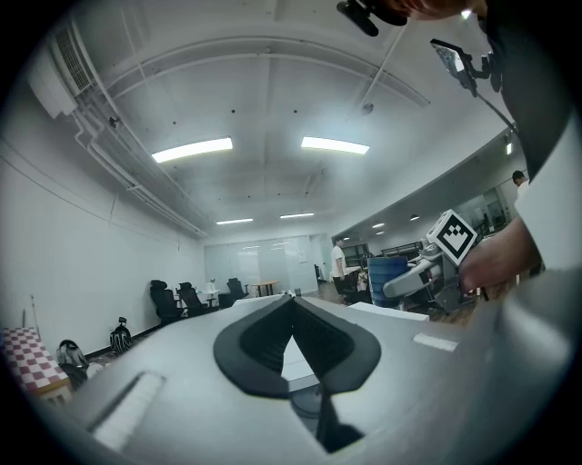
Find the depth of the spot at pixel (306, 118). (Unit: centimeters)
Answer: About 223.8 centimeters.
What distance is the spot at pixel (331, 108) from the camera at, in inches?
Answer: The depth is 79.9 inches.
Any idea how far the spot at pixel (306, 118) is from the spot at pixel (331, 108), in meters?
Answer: That's roughly 0.528 meters.
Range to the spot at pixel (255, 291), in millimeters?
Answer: Maybe 4829 millimeters.
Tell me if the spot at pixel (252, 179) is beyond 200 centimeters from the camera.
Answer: yes
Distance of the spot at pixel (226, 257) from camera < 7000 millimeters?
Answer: yes
